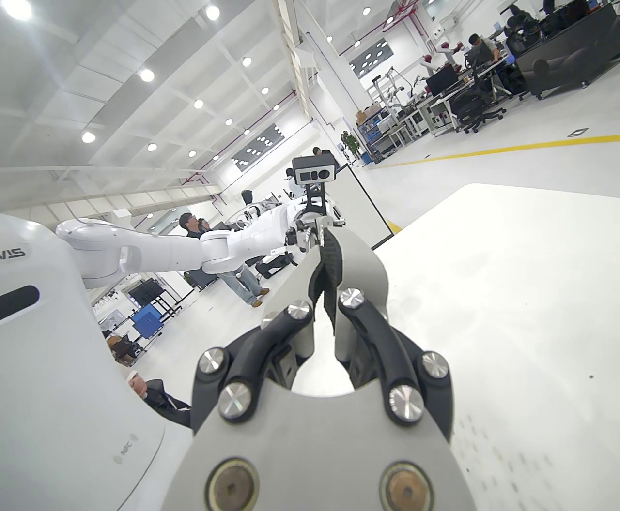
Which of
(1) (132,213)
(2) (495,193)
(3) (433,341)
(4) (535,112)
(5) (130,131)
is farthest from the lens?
(1) (132,213)

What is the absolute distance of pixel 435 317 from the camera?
0.36m

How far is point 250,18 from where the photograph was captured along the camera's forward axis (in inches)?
141.23

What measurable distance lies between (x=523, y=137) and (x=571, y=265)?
3.32m

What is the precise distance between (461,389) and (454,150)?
4654 millimetres

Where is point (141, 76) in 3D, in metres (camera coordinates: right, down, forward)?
(-2.595, -2.503, 3.139)

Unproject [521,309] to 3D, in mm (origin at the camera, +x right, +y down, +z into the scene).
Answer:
(257, 80, 281)

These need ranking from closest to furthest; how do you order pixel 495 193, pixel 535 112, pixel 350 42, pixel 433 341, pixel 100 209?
pixel 433 341
pixel 495 193
pixel 535 112
pixel 100 209
pixel 350 42

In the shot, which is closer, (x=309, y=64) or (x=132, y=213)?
(x=309, y=64)

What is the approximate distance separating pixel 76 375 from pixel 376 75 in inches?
330.61

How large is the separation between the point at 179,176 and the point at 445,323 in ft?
25.70

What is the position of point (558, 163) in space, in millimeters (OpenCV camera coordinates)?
(1921, -654, 1727)

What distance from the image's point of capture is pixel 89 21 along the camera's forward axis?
2099 mm

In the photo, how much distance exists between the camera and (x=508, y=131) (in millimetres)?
3009

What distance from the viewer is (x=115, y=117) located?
3509 millimetres

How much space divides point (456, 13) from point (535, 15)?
3478mm

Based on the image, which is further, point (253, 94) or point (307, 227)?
point (253, 94)

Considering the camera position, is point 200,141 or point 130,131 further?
point 200,141

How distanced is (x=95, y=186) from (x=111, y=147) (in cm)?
112.8

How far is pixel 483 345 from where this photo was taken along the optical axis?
0.908 ft

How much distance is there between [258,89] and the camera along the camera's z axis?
5.66 meters

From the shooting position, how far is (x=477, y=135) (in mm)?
3808

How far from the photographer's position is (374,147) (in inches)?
259.67
